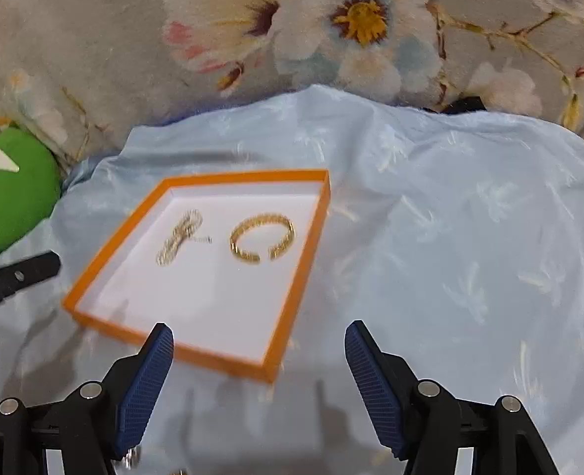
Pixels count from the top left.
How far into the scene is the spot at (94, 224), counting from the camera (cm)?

36.6cm

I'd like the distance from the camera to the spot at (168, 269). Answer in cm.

27.6cm

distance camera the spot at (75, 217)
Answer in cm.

38.6cm

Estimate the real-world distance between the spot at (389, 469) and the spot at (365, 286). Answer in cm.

12.9cm

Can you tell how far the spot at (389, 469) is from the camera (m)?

0.125m

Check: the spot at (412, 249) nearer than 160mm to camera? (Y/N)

N

